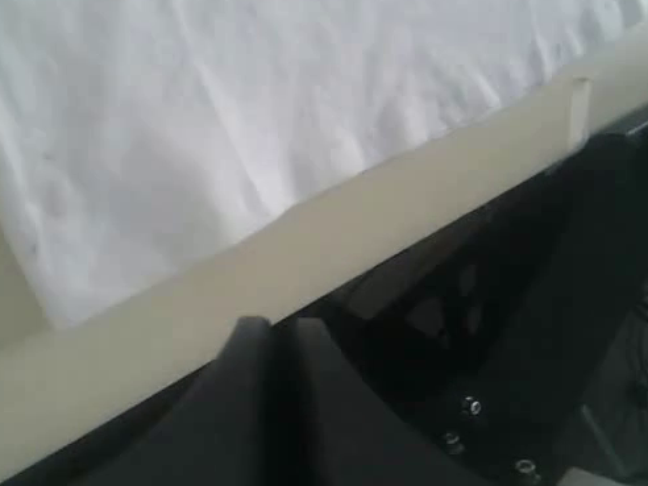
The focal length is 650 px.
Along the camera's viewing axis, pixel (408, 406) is 35 cm out.
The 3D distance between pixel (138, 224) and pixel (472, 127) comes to 22 cm.
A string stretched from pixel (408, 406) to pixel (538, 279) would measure 15 cm.
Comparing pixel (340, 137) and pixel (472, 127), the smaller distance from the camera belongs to pixel (340, 137).
